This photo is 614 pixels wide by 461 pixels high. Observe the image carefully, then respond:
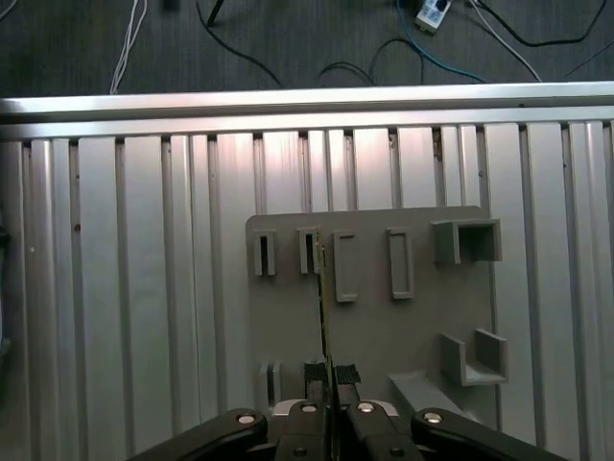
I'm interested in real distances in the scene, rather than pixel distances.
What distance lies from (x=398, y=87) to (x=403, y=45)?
0.998 metres

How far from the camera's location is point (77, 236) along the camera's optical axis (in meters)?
0.327

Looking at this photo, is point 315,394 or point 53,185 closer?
point 315,394

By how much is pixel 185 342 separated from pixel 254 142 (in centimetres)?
18.4

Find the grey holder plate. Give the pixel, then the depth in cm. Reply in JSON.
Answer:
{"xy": [384, 331], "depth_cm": 32.3}

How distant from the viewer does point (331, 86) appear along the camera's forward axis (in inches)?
46.31

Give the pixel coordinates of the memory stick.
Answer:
[323, 318]

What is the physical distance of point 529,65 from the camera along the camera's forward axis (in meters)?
1.212

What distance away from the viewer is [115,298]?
1.058ft

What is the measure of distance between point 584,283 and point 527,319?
0.205ft

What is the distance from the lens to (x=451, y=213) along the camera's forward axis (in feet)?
1.080

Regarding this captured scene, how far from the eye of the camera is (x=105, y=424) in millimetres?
318

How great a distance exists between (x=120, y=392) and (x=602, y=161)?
47.3 centimetres

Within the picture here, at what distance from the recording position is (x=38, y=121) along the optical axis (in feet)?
1.073

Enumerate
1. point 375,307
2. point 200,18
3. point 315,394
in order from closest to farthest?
point 315,394 → point 375,307 → point 200,18

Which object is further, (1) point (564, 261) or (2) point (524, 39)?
(2) point (524, 39)

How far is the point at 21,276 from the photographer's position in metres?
0.320

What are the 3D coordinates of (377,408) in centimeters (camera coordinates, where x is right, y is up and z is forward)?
(2.1, -5.1, 11.2)

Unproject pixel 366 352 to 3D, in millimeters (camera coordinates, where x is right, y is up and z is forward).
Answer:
(51, -99, 322)
